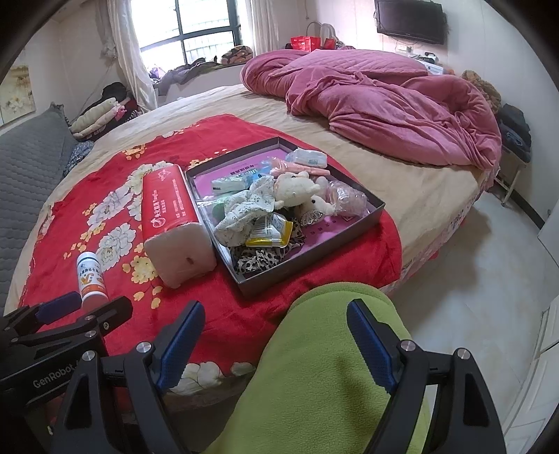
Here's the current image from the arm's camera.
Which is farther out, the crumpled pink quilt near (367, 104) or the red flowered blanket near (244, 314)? the crumpled pink quilt
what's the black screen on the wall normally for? it's normally used for watching shows and movies.
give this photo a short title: cluttered box on a bed
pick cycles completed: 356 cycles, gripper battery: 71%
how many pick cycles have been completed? 356 pick cycles have been completed.
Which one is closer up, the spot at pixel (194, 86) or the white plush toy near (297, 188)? the white plush toy near (297, 188)
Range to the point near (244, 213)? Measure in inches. 9.0 inches
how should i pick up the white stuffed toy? grip it gently around the body, since it's soft and squishes easily.
